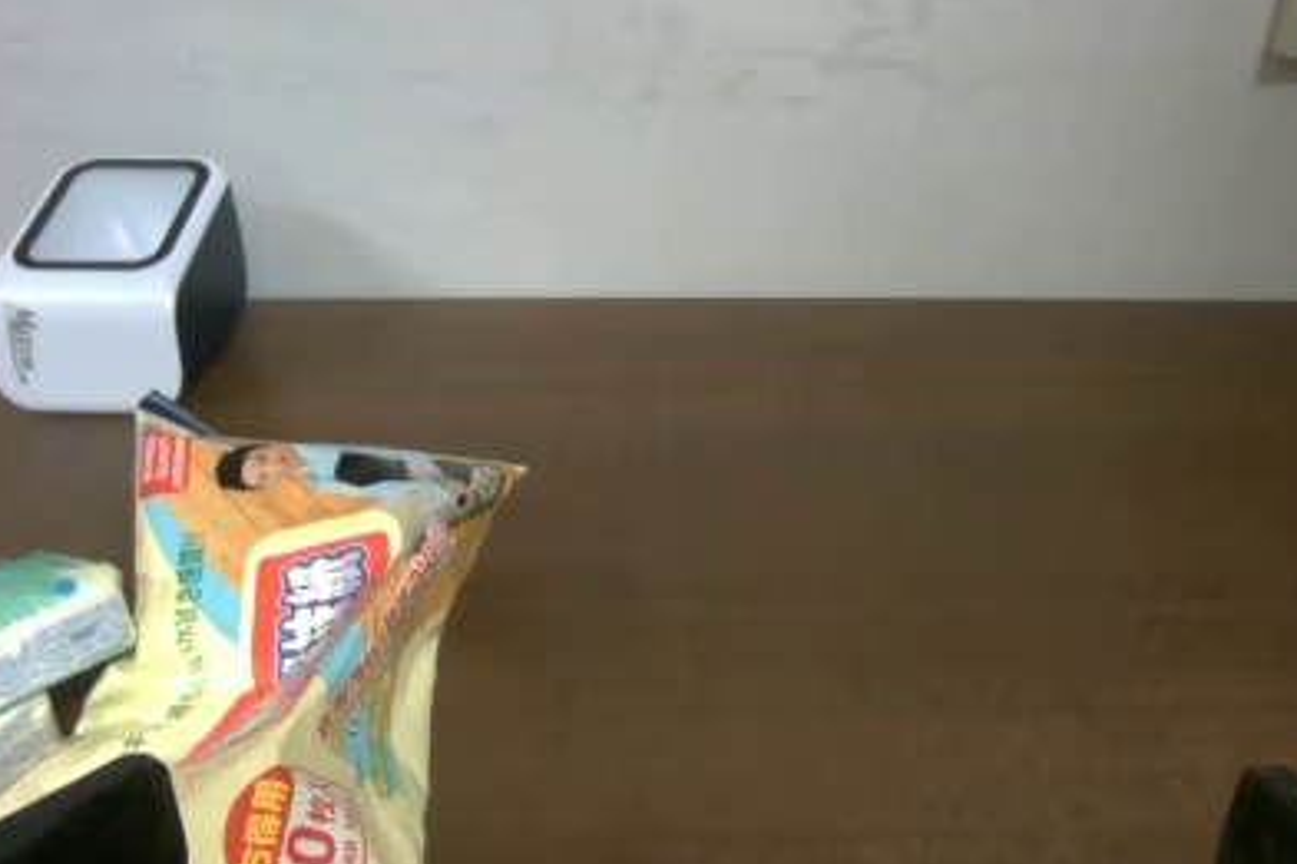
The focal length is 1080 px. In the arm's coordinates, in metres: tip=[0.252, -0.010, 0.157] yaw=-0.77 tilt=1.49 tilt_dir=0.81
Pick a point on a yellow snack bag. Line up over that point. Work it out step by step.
Yellow snack bag: pixel (302, 541)
Where the gripper would land: below the image
Gap right in the image ≈ -0.125 m
Gap up in the image ≈ 0.208 m
Image right, in the arm's axes = (cos(yaw), sin(yaw)) = (cos(-0.77), sin(-0.77)) = (0.718, -0.696)
Image up, in the arm's axes = (-sin(yaw), cos(yaw)) = (0.696, 0.718)
Move = gap right × image right + gap up × image up = -0.125 × (0.718, -0.696) + 0.208 × (0.696, 0.718) = (0.055, 0.236) m
New position = tip + move = (0.252, -0.010) + (0.055, 0.236) = (0.307, 0.226) m
Length of the move = √(0.055² + 0.236²) = 0.242 m
Lined up before the move (within 0.02 m)? 0.242 ≥ 0.02, so no
